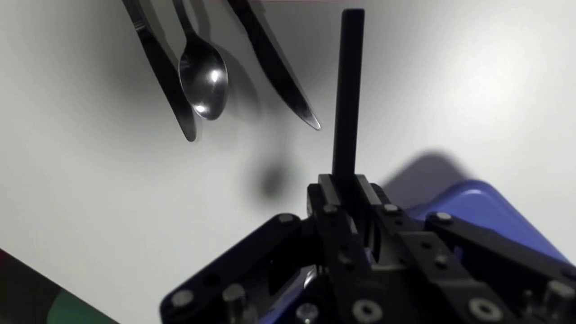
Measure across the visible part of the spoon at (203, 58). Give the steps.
Physical size: about 3.4 cm
Endpoints: (179, 61), (221, 56)
Size in pixels = sqrt((221 - 179)^2 + (61 - 56)^2) = 42 px
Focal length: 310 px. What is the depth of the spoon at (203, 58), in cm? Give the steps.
Depth = focal length * physical size / size in pixels = 310 * 3.4 / 42 = 25.1 cm
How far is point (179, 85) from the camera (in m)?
0.259
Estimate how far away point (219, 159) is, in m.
0.290
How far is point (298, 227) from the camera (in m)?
0.118
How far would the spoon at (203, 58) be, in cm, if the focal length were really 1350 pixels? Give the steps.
Depth = focal length * physical size / size in pixels = 1350 * 3.4 / 42 = 109.3 cm
